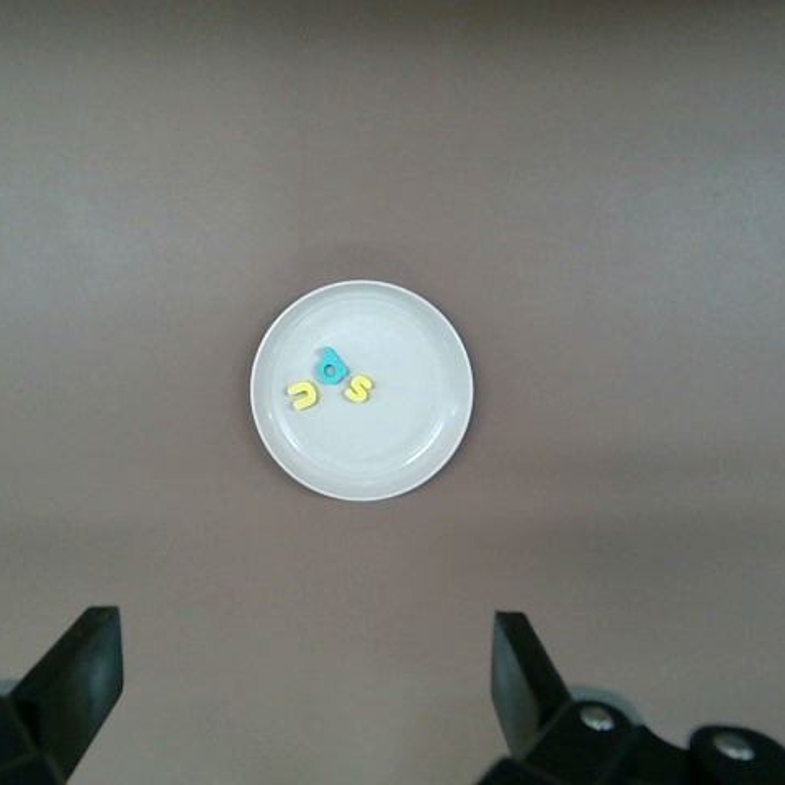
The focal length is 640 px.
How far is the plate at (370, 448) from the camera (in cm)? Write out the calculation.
Physical span: about 19.8 cm
Edges: (251, 390), (471, 390)
Apparent span = 471 - 251 = 220 px
Distance from the camera = focal length * physical span / apparent span = 640 * 19.8 / 220 = 57.6 cm
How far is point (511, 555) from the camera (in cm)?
60.6
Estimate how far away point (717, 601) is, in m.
0.608
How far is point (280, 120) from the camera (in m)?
0.561
